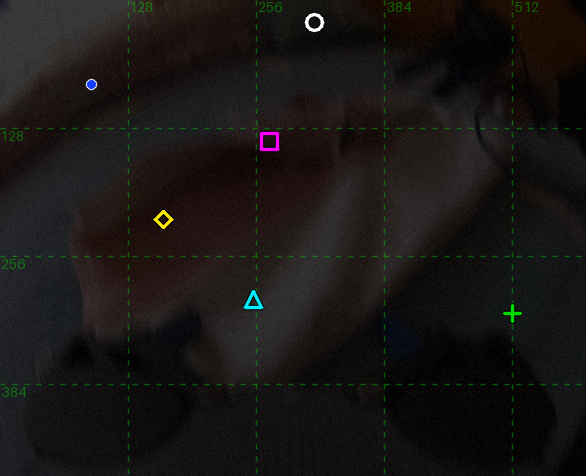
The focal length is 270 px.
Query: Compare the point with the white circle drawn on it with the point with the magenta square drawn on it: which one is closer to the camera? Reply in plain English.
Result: Pretty sure it's the point with the magenta square drawn on it.
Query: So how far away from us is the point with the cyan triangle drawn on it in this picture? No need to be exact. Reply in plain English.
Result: It's about 16 cm away.
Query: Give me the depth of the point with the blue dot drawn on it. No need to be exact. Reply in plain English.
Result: Depth: 50 cm.
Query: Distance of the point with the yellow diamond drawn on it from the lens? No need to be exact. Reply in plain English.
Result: 21 cm.
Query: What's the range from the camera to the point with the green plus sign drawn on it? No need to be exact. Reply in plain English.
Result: 14 cm or so.
